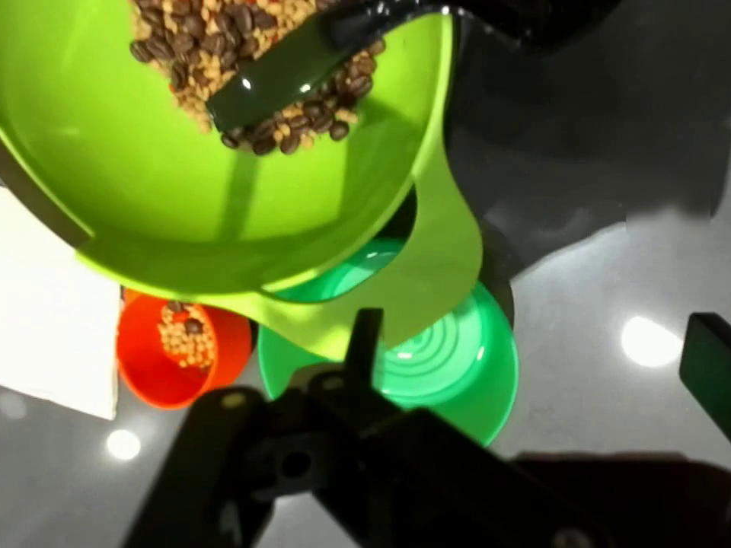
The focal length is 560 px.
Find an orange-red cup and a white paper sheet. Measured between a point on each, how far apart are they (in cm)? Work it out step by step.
Orange-red cup: pixel (145, 373), depth ≈ 30.3 cm
White paper sheet: pixel (29, 289), depth ≈ 33.1 cm
Difference across the image ≈ 9.4 cm
Depth difference = 33.1 - 30.3 = 2.8 cm
Straight-line distance = sqrt(difference across the image^2 + depth difference^2) = sqrt(9.4^2 + 2.8^2) = 9.8 cm
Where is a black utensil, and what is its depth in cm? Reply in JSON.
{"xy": [272, 84], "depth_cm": 21.1}
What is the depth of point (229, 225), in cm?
25.3
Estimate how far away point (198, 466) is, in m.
0.09
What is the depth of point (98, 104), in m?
0.24
